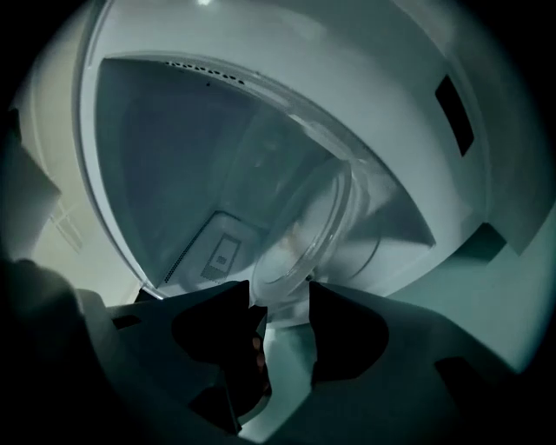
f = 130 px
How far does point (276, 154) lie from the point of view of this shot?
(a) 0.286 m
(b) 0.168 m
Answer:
(a)
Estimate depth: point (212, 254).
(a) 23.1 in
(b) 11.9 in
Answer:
(b)
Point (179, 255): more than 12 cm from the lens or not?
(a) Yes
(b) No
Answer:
(a)
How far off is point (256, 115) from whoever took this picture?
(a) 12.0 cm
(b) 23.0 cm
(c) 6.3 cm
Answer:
(b)
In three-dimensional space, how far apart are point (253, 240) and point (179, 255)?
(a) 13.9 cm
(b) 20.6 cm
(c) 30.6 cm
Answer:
(b)
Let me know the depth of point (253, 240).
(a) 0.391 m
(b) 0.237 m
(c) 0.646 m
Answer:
(a)
